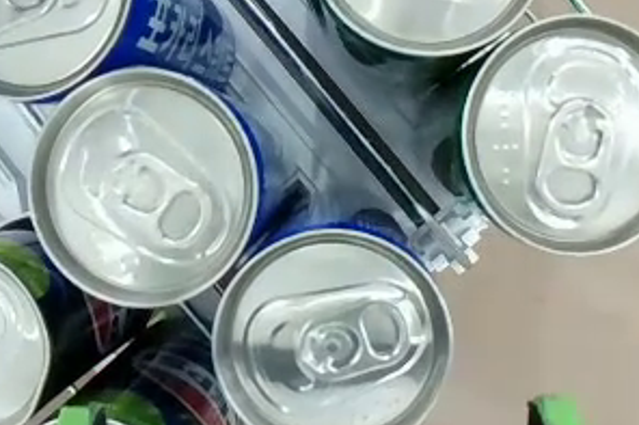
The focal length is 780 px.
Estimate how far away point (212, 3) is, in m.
0.285
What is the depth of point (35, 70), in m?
0.168
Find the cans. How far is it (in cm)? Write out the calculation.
Position in the image: (147, 188)
Opposite edges: (63, 108), (226, 271)
Size in pixels = √((226 - 63)² + (271 - 108)²) = 231 px
Physical size ≈ 5.1 cm
Distance from the camera = focal length · physical size / size in pixels = 780 · 5.1 / 231 = 17.2 cm
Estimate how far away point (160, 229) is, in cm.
16.5
